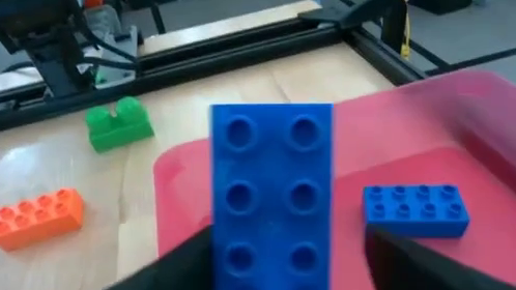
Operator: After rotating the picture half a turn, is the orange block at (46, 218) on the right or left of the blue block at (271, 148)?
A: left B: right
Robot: B
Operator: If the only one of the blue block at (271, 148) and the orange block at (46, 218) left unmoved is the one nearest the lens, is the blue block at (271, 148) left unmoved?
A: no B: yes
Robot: B
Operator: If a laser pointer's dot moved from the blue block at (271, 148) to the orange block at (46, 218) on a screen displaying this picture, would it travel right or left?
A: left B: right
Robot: A
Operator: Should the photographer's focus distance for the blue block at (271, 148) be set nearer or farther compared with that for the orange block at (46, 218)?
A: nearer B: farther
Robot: A
